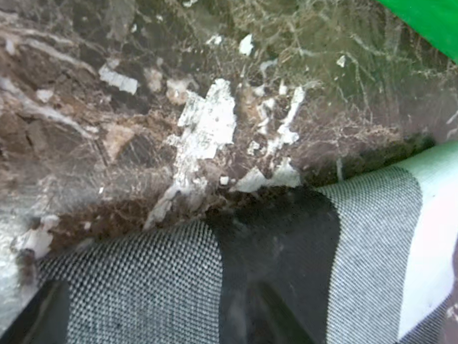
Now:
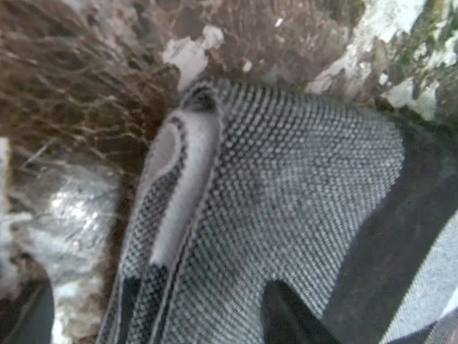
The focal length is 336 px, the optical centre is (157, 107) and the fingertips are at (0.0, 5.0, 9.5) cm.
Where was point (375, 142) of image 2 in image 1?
[186, 257]
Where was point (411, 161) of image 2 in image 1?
[231, 255]
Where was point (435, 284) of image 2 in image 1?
[362, 316]
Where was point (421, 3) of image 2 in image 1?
[232, 121]
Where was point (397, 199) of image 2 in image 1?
[236, 283]
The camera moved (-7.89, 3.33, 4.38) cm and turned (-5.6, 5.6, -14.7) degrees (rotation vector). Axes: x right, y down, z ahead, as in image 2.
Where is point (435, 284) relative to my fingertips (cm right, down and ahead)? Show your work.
In image 1: (362, 316)
Lens distortion: small
Corrected for the turn = (362, 316) rotated by (5.6, -5.6, 14.7) degrees = (261, 301)
Shift in x = 261 − 435 = -174 px
Pixels from centre = 261 − 157 = 104 px
Depth = (focal length × move right − pixels from centre × move ahead) ÷ shift = (336 × (-7.89) − 104 × 4.38) ÷ (-174) = (-2651.04 − 455.52) ÷ (-174) = -3106.56 ÷ (-174) = 17.9 cm
Right of the camera ≈ 14.9 cm
Down from the camera ≈ 8.9 cm
Offset = (right, down, depth) − fingertips = (14.9, 8.9, 17.9) − (0.0, 5.0, 9.5) = (14.9, 3.9, 8.4) cm
Between the fingers? no
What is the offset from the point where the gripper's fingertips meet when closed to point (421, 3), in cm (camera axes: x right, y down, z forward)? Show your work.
In image 1: (232, 121)
Lens distortion: small
Corrected for the turn = (232, 121) rotated by (5.6, -5.6, 14.7) degrees = (197, 103)
Shift in x = 197 − 421 = -224 px
Pixels from centre = 197 − 157 = 40 px
Depth = (focal length × move right − pixels from centre × move ahead) ÷ shift = (336 × (-7.89) − 40 × 4.38) ÷ (-224) = (-2651.04 − 175.2) ÷ (-224) = -2826.24 ÷ (-224) = 12.6 cm
Right of the camera ≈ 9.9 cm
Down from the camera ≈ -3.6 cm
Offset = (right, down, depth) − fingertips = (9.9, -3.6, 12.6) − (0.0, 5.0, 9.5) = (9.9, -8.6, 3.1) cm
Between the fingers? no
